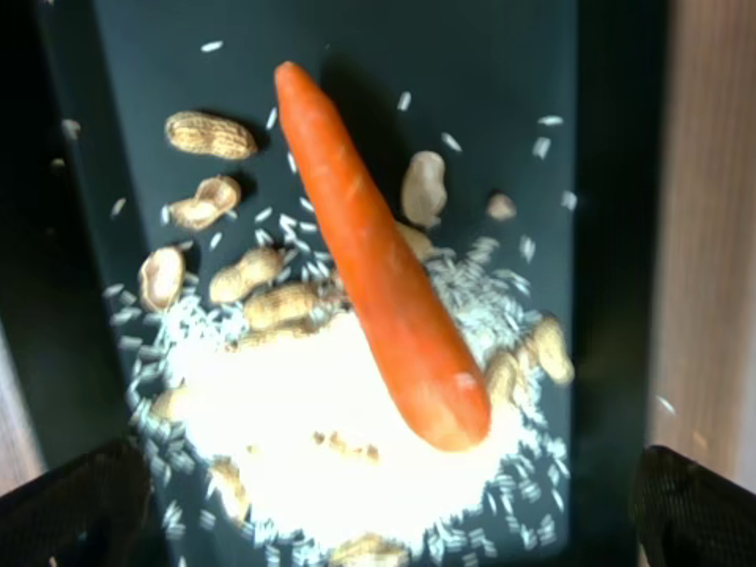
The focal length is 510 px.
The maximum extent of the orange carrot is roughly 12.8 centimeters.
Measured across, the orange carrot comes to 2.1 centimeters.
